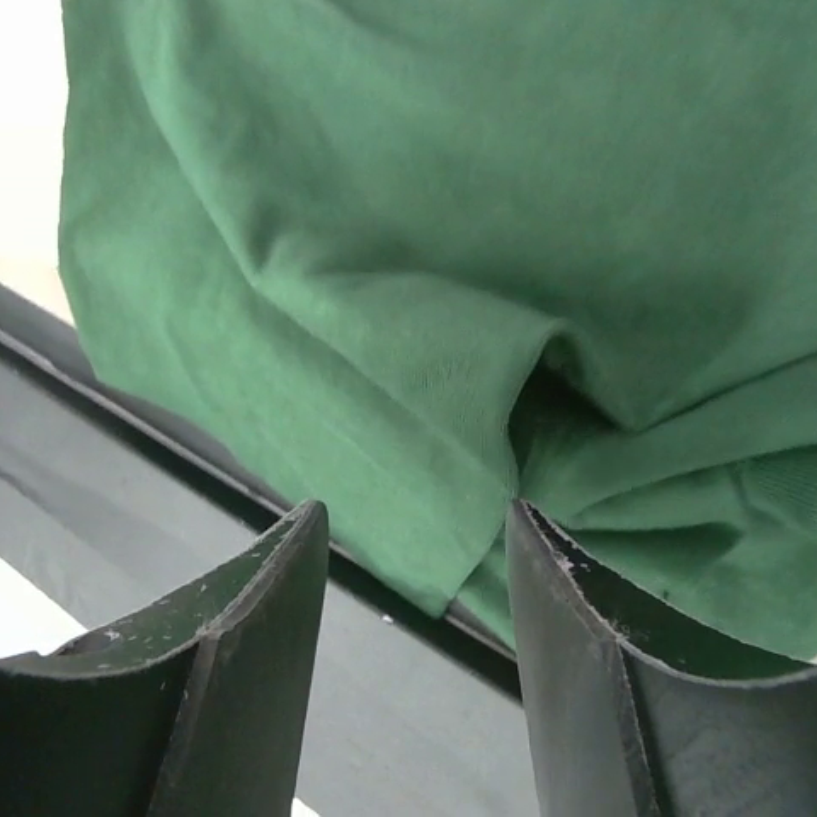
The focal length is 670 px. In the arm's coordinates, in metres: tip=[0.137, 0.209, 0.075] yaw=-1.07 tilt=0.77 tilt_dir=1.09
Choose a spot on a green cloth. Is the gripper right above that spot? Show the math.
Green cloth: pixel (571, 256)
Where the gripper would land: (482, 457)
Gap right in the picture ≈ 0.013 m
Gap up in the picture ≈ 0.053 m
Picture right, in the arm's axes = (cos(yaw), sin(yaw)) = (cos(-1.07), sin(-1.07)) = (0.480, -0.877)
Picture up, in the arm's axes = (-sin(yaw), cos(yaw)) = (0.877, 0.480)
Move = gap right × picture right + gap up × picture up = 0.013 × (0.480, -0.877) + 0.053 × (0.877, 0.480) = (0.053, 0.014) m
Goal = tip + move = (0.137, 0.209) + (0.053, 0.014) = (0.190, 0.223) m
Distance to move = √(0.053² + 0.014²) = 0.055 m
Lined up (within 0.02 m)? 0.055 ≥ 0.02, so no
